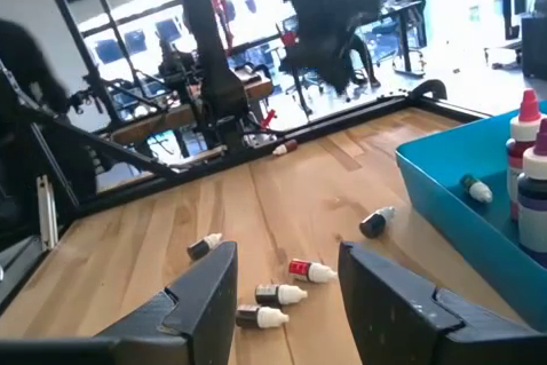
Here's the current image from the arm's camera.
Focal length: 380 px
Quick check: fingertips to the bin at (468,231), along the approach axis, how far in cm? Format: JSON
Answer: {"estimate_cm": 16.9}
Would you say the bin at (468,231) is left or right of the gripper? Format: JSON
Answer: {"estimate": "right"}
